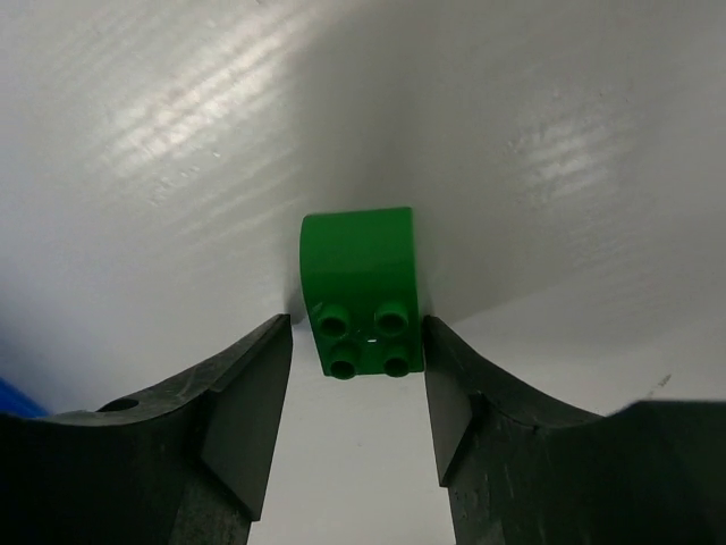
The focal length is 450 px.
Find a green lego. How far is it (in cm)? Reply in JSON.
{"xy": [356, 254], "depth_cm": 11.5}
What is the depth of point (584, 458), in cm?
4.2
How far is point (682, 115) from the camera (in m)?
0.11
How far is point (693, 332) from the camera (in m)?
0.15
